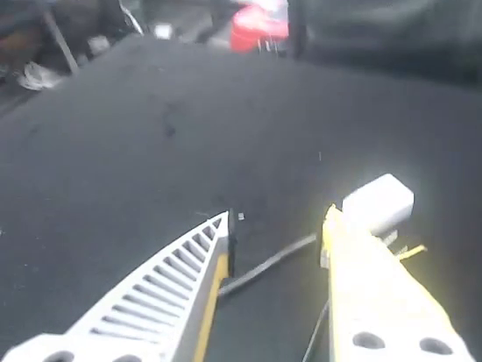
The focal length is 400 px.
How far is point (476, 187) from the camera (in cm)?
31.6
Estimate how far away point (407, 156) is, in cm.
34.4
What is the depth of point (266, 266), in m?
0.271
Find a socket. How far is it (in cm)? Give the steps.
Pixel: (377, 202)
Edge pixels: (366, 184), (393, 226)
Size in the image = √((393 - 366)² + (226 - 184)²) = 50 px
True size ≈ 3.5 cm
Depth = focal length · true size / size in the image = 400 · 3.5 / 50 = 28.0 cm
